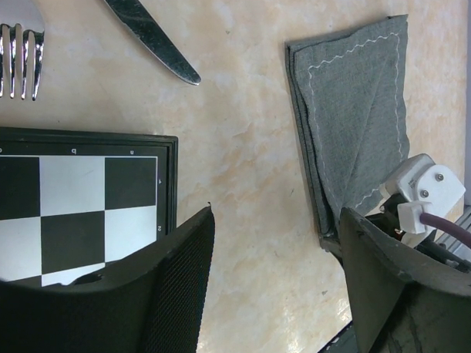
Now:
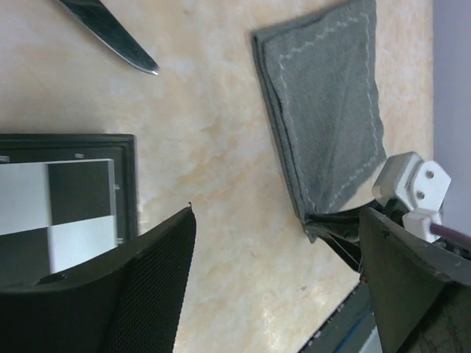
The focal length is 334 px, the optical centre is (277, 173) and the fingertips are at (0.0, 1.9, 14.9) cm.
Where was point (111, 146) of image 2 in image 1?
[157, 146]
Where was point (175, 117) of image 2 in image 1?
[212, 123]
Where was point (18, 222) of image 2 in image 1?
[81, 204]
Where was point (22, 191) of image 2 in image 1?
[85, 179]
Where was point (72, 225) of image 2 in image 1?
[122, 211]
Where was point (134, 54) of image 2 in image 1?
[180, 67]
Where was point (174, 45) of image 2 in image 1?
[215, 61]
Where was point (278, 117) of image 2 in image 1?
[304, 122]
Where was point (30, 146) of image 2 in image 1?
[93, 141]
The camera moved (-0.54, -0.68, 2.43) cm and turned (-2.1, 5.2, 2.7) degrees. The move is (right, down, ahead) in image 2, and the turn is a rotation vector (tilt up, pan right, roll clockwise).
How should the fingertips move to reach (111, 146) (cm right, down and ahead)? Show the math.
In image 1: (157, 146)
Lens distortion: small
With the camera's turn undone = (157, 146) rotated by (2.1, -5.2, -2.7) degrees = (120, 139)
Shift in x = 120 - 111 = 9 px, too small to triangulate
Estimated depth: about 20.5 cm
Right of the camera = (x - centre x) * depth / focal length = (111 - 277) * 20.5 / 334 = -10.2 cm
Down from the camera = (y - centre y) * depth / focal length = (146 - 173) * 20.5 / 334 = -1.7 cm
From the fingertips = (right, down, depth) - fingertips = (-10.2, -1.7, 20.5) - (0.0, 1.9, 14.9) = (-10.2, -3.6, 5.6) cm
Between the fingers? no
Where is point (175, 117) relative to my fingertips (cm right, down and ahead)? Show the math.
In image 1: (212, 123)
Lens distortion: small
With the camera's turn undone = (212, 123) rotated by (2.1, -5.2, -2.7) degrees = (177, 113)
Shift in y = 113 - 117 = -4 px, too small to triangulate
Estimated depth: about 26.1 cm
Right of the camera = (x - centre x) * depth / focal length = (175 - 277) * 26.1 / 334 = -8.0 cm
Down from the camera = (y - centre y) * depth / focal length = (117 - 173) * 26.1 / 334 = -4.4 cm
From the fingertips = (right, down, depth) - fingertips = (-8.0, -4.4, 26.1) - (0.0, 1.9, 14.9) = (-8.0, -6.3, 11.2) cm
Between the fingers? no
